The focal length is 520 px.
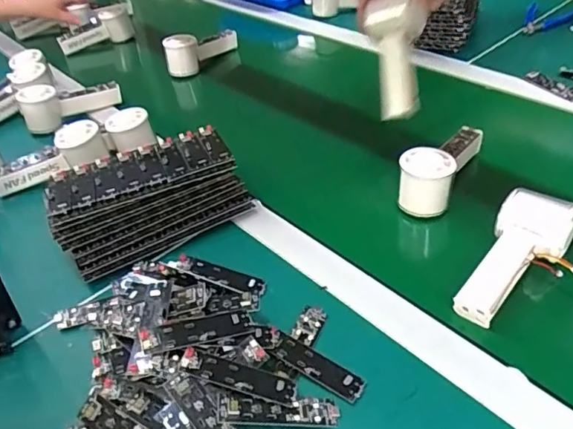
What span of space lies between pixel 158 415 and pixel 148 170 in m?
0.272

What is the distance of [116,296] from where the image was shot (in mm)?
490

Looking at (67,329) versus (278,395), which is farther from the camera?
(67,329)

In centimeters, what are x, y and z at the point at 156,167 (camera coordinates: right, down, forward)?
(-14.4, -5.2, 56.7)

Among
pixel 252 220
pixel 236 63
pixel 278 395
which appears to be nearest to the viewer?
pixel 278 395

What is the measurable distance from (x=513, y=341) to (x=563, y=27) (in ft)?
2.295

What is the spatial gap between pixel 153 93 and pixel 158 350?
95.8cm

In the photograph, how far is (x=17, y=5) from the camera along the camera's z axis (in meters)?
1.197

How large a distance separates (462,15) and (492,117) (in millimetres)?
352

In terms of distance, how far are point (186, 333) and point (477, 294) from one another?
0.251 m

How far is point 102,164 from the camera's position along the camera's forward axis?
600 mm

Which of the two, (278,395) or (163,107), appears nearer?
(278,395)

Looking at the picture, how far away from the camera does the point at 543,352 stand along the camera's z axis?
18.34 inches

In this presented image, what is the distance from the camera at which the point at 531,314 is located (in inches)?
19.43

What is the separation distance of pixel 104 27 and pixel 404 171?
2.806 ft

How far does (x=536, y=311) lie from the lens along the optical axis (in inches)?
19.74

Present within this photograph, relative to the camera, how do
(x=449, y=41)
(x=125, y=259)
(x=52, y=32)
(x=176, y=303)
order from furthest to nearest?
(x=52, y=32) → (x=449, y=41) → (x=125, y=259) → (x=176, y=303)

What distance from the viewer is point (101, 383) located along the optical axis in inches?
16.73

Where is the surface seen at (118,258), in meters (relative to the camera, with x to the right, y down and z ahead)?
(-0.176, 0.046, 0.534)

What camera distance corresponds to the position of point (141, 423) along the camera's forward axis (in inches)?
15.38

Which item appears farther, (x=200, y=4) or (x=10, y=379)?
(x=200, y=4)

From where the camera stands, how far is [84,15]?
1.197 meters

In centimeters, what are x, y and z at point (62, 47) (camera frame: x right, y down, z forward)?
(-48.9, -36.4, 111.3)
